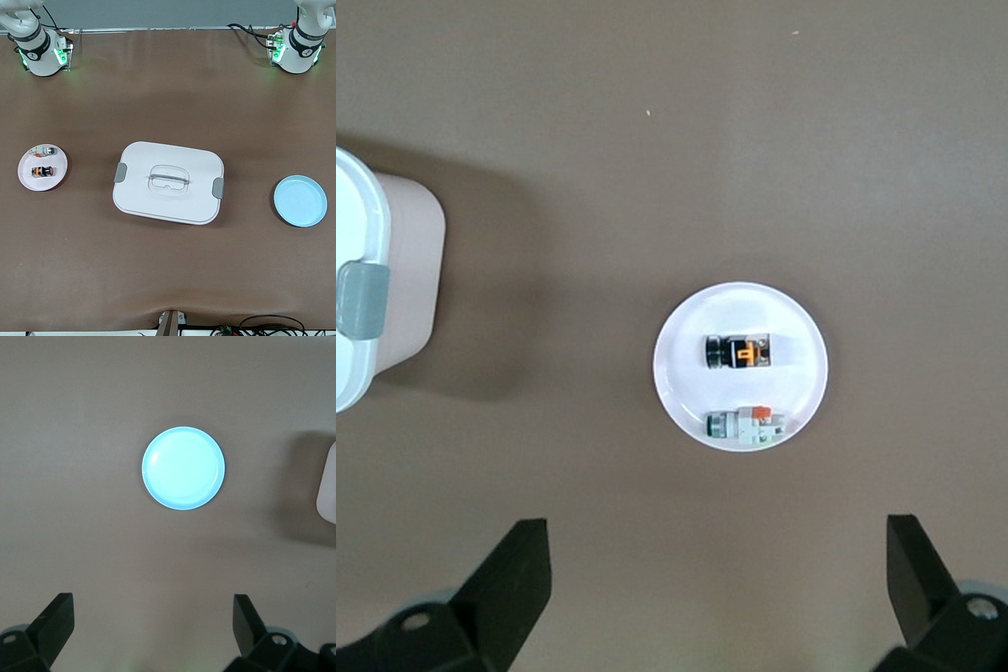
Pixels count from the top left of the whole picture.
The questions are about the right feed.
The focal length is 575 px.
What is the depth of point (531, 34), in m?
0.58
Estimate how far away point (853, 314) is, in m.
0.61
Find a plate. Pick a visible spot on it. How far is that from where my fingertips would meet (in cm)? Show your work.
Where the fingertips would meet: at (717, 527), depth ≈ 16.4 cm
Plate: at (677, 382), depth ≈ 62.0 cm
Ahead = object depth − fingertip depth = 62.0 − 16.4 = 45.6 cm
Right of the fingertips ≈ -7.4 cm
Down from the fingertips ≈ 0.9 cm
Total distance = √(ahead² + right² + down²) = √(45.6² + (-7.4)² + 0.9²) = 46.2 cm
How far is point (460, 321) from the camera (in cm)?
63.2
